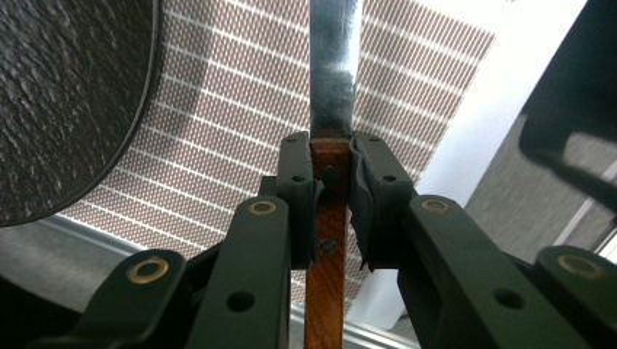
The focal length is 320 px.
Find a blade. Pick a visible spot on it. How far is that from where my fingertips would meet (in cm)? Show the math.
Where the fingertips would meet: pixel (322, 160), depth ≈ 10.8 cm
Blade: pixel (335, 15), depth ≈ 8.8 cm
Ahead = object depth − fingertip depth = 8.8 − 10.8 = -2.0 cm
Right of the fingertips ≈ 0.3 cm
Down from the fingertips ≈ -4.0 cm
Straight-line distance = √(ahead² + right² + down²) = √((-2.0)² + 0.3² + (-4.0)²) = 4.5 cm
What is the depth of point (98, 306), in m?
0.050
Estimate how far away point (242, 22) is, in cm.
12.9
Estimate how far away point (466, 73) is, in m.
0.129
